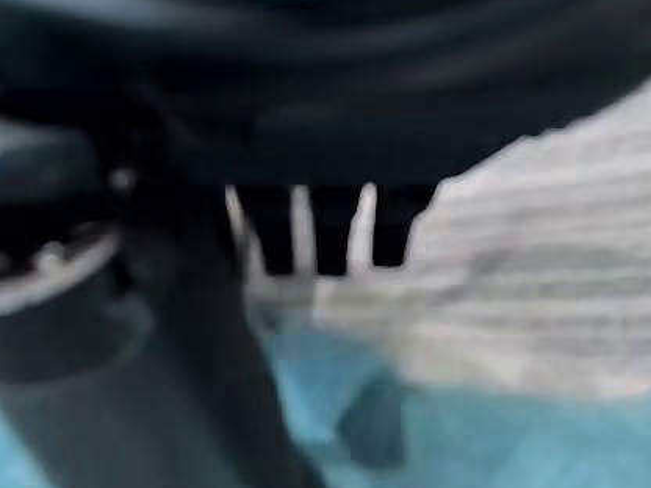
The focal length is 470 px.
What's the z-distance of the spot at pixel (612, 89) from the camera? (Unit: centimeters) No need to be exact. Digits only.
6
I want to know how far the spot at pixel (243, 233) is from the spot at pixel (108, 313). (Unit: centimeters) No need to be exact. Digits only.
7
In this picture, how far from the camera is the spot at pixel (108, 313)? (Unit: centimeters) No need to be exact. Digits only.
6
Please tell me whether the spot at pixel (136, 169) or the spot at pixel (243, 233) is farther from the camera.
spot at pixel (243, 233)
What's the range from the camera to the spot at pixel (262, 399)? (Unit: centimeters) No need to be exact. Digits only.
8
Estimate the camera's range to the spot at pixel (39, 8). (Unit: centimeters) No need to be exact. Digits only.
5
